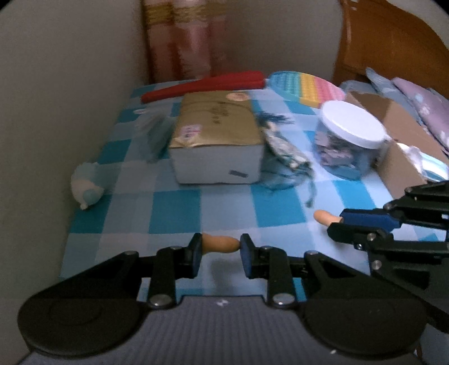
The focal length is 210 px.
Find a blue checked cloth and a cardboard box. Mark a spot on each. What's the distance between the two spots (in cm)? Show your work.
Blue checked cloth: at (144, 212), depth ≈ 21.4 cm
Cardboard box: at (217, 142), depth ≈ 19.6 cm
Difference in the image plane ≈ 10.6 cm
Depth difference = 21.4 - 19.6 = 1.8 cm
Distance = sqrt(difference in the image plane^2 + depth difference^2) = sqrt(10.6^2 + 1.8^2) = 10.8 cm
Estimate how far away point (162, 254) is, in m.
0.090
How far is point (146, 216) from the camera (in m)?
0.211
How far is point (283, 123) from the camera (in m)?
0.325
